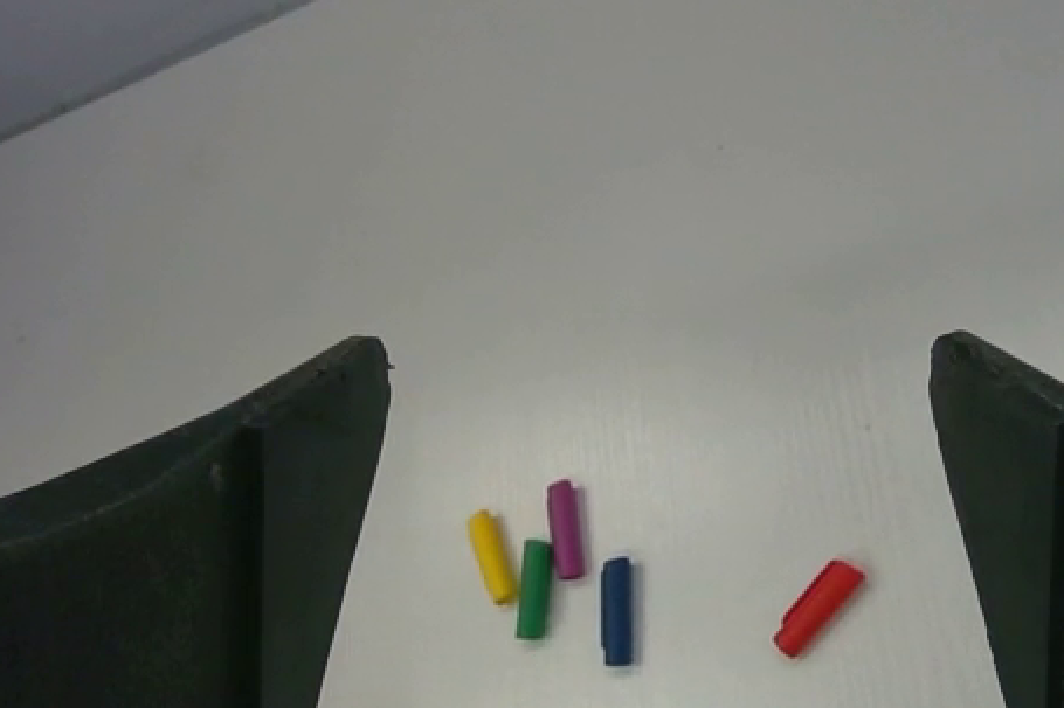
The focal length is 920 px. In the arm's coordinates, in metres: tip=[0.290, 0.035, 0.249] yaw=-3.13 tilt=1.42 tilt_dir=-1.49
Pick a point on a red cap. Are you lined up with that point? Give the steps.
Red cap: at (838, 580)
Spot straight below the gripper: (932, 585)
Error right in the image ≈ -0.032 m
Error up in the image ≈ 0.002 m
Image right, in the arm's axes = (cos(yaw), sin(yaw)) = (cos(-3.13), sin(-3.13)) = (-1.000, -0.012)
Image up, in the arm's axes = (-sin(yaw), cos(yaw)) = (0.012, -1.000)
Move = error right · image right + error up · image up = -0.032 · (-1.000, -0.012) + 0.002 · (0.012, -1.000) = (0.032, -0.002) m
New position = tip + move = (0.290, 0.035) + (0.032, -0.002) = (0.322, 0.033) m
Distance to move = √(0.032² + (-0.002)²) = 0.032 m
Lined up (within 0.02 m)? 0.032 ≥ 0.02, so no
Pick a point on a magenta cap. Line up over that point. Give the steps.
Magenta cap: at (562, 494)
Spot straight below the gripper: (932, 585)
Error right in the image ≈ -0.152 m
Error up in the image ≈ 0.049 m
Image right, in the arm's axes = (cos(yaw), sin(yaw)) = (cos(-3.13), sin(-3.13)) = (-1.000, -0.012)
Image up, in the arm's axes = (-sin(yaw), cos(yaw)) = (0.012, -1.000)
Move = error right · image right + error up · image up = -0.152 · (-1.000, -0.012) + 0.049 · (0.012, -1.000) = (0.153, -0.047) m
New position = tip + move = (0.290, 0.035) + (0.153, -0.047) = (0.443, -0.012) m
Distance to move = √(0.153² + (-0.047)²) = 0.160 m
Lined up to begin with (within 0.02 m)? 0.160 ≥ 0.02, so no
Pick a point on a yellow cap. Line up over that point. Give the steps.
Yellow cap: at (499, 580)
Spot straight below the gripper: (932, 585)
Error right in the image ≈ -0.184 m
Error up in the image ≈ 0.015 m
Image right, in the arm's axes = (cos(yaw), sin(yaw)) = (cos(-3.13), sin(-3.13)) = (-1.000, -0.012)
Image up, in the arm's axes = (-sin(yaw), cos(yaw)) = (0.012, -1.000)
Move = error right · image right + error up · image up = -0.184 · (-1.000, -0.012) + 0.015 · (0.012, -1.000) = (0.184, -0.013) m
New position = tip + move = (0.290, 0.035) + (0.184, -0.013) = (0.474, 0.022) m
Distance to move = √(0.184² + (-0.013)²) = 0.184 m
Lined up to begin with (within 0.02 m)? 0.184 ≥ 0.02, so no
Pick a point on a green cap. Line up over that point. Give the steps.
Green cap: at (536, 552)
Spot straight below the gripper: (932, 585)
Error right in the image ≈ -0.165 m
Error up in the image ≈ 0.025 m
Image right, in the arm's axes = (cos(yaw), sin(yaw)) = (cos(-3.13), sin(-3.13)) = (-1.000, -0.012)
Image up, in the arm's axes = (-sin(yaw), cos(yaw)) = (0.012, -1.000)
Move = error right · image right + error up · image up = -0.165 · (-1.000, -0.012) + 0.025 · (0.012, -1.000) = (0.165, -0.023) m
New position = tip + move = (0.290, 0.035) + (0.165, -0.023) = (0.455, 0.012) m
Distance to move = √(0.165² + (-0.023)²) = 0.167 m
Lined up to begin with (within 0.02 m)? 0.167 ≥ 0.02, so no
